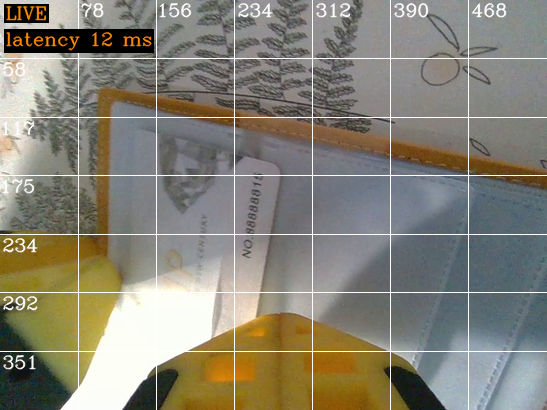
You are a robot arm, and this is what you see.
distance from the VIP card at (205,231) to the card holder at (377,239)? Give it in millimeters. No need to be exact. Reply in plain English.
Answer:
About 54 mm apart.
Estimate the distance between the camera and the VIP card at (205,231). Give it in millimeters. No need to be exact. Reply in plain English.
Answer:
Looks like 109 mm.
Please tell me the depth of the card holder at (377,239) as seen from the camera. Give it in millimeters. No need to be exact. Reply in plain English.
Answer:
90 mm from the camera.
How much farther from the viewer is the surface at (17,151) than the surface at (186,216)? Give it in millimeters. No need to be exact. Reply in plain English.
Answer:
The surface at (17,151) is farther by 49 mm.
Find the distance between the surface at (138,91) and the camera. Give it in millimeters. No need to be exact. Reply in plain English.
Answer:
Approximately 123 mm.
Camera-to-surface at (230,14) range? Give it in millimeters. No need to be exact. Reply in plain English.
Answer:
That's 104 mm.
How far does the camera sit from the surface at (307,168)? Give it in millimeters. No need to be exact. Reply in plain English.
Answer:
The camera is 95 mm from the surface at (307,168).
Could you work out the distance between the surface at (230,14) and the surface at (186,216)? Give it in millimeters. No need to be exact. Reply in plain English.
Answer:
Around 66 mm, point to point.
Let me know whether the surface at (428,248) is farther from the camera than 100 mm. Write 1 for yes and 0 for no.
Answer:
0
